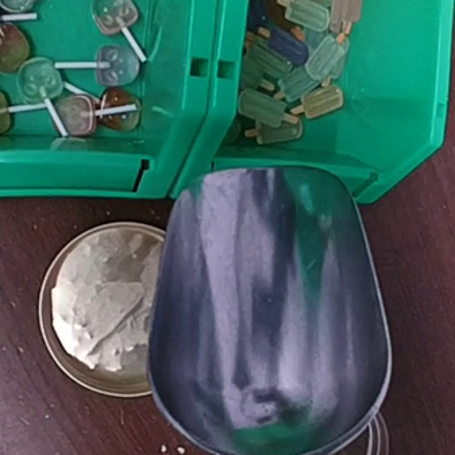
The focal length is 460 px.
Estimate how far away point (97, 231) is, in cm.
21.1
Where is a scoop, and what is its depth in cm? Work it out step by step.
Location: (272, 339)
Edges: (149, 371), (390, 364)
Size in pixels = √((390 − 149)² + (371 − 364)²) = 241 px
Actual size ≈ 5.7 cm
Depth = focal length × actual size / size in pixels = 460 × 5.7 / 241 = 10.9 cm
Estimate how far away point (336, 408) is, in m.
0.096
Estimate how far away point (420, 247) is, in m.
0.307
